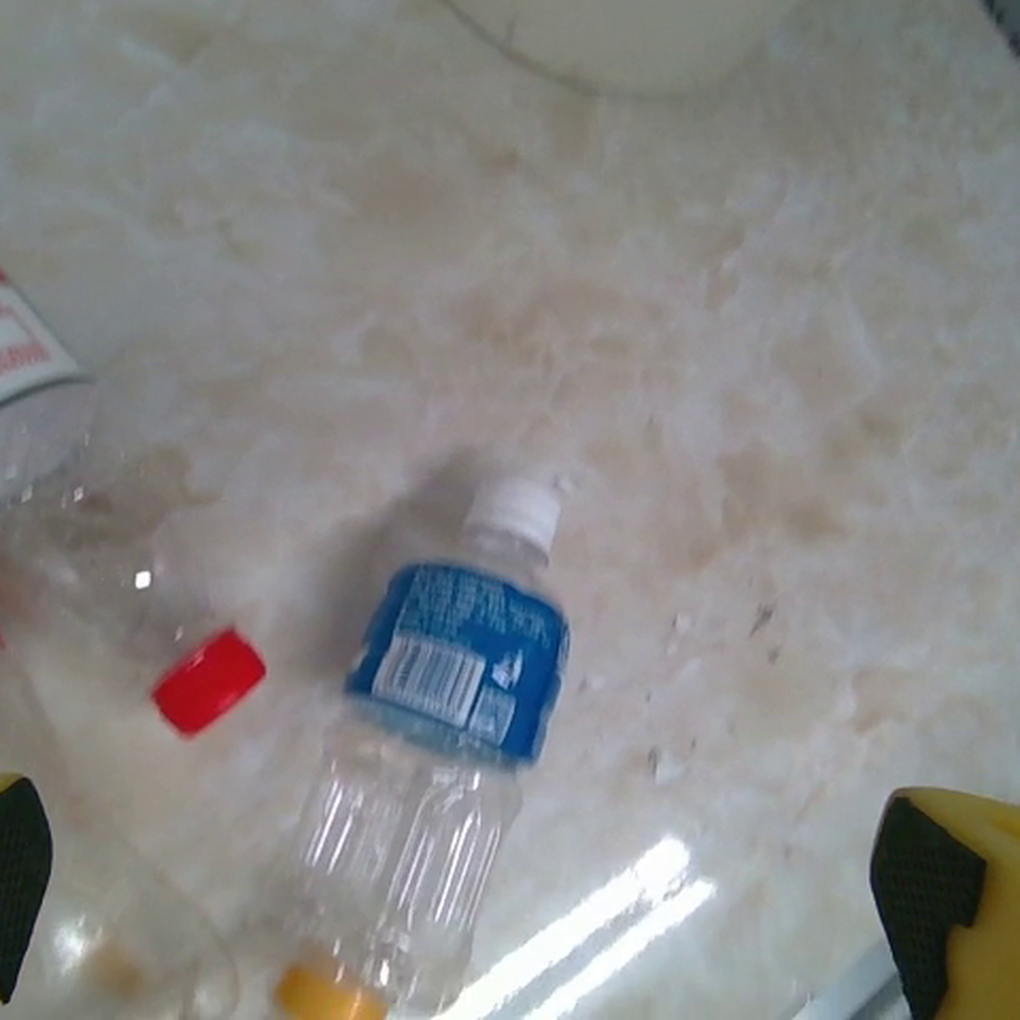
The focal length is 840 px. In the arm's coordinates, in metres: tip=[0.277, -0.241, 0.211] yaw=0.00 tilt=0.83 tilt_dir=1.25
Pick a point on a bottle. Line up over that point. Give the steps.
Bottle: at (455, 681)
Going straight down, the gripper lands at: (257, 804)
Error right in the picture ≈ 0.045 m
Error up in the picture ≈ 0.035 m
Picture right, in the arm's axes = (cos(yaw), sin(yaw)) = (cos(0.00), sin(0.00)) = (1.000, 0.000)
Picture up, in the arm's axes = (-sin(yaw), cos(yaw)) = (0.000, 1.000)
Move = error right · picture right + error up · picture up = 0.045 · (1.000, 0.000) + 0.035 · (0.000, 1.000) = (0.045, 0.035) m
Goal = tip + move = (0.277, -0.241) + (0.045, 0.035) = (0.322, -0.206) m
Distance to move = √(0.045² + 0.035²) = 0.057 m
Lined up before moving (within 0.02 m)? 0.057 ≥ 0.02, so no
